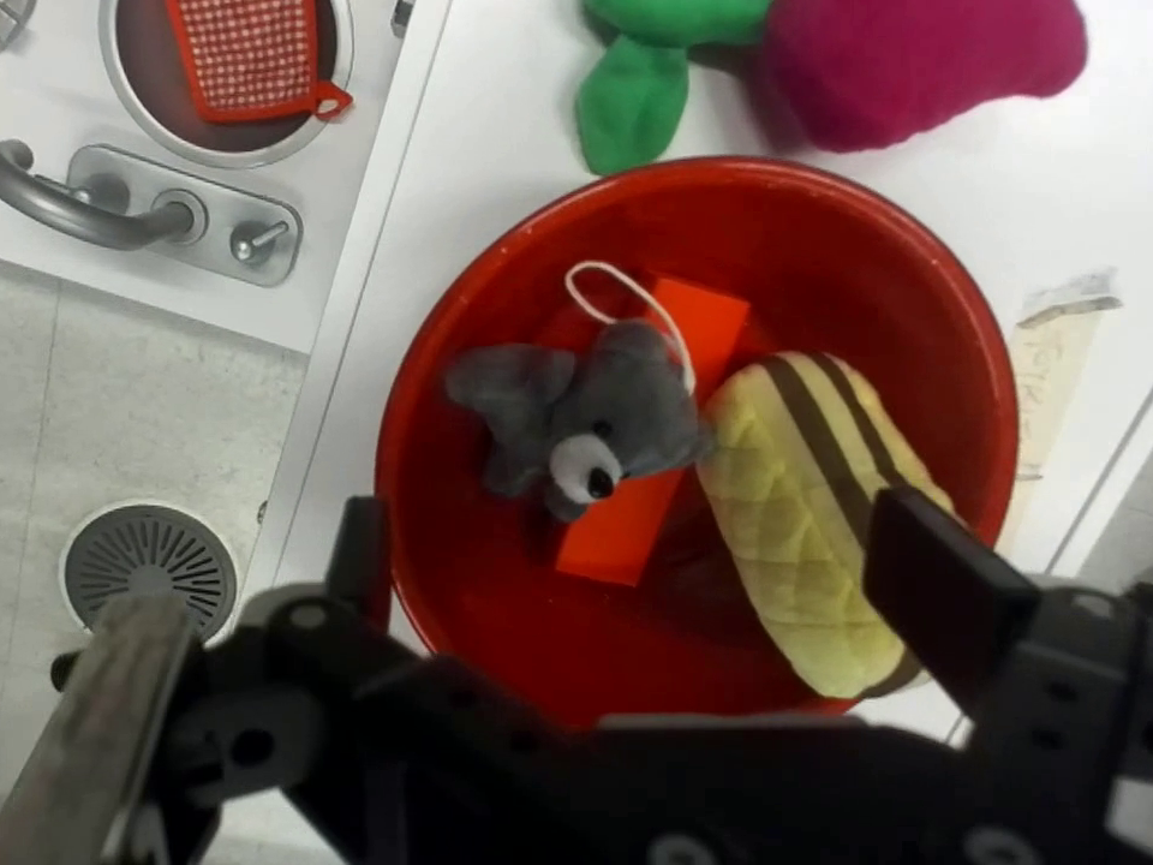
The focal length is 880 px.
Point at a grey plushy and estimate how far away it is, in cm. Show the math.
Pixel: (595, 424)
Edge pixels: (547, 349), (612, 492)
Span in pixels = √((612 − 547)² + (492 − 349)²) = 157 px
Actual span ≈ 4.0 cm
Distance from the camera = focal length × actual span / span in pixels = 880 × 4.0 / 157 = 22.4 cm
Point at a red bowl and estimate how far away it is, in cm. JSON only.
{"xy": [754, 226], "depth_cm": 21.5}
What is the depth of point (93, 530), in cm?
117.3
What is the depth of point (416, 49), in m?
0.232
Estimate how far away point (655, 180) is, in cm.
19.4
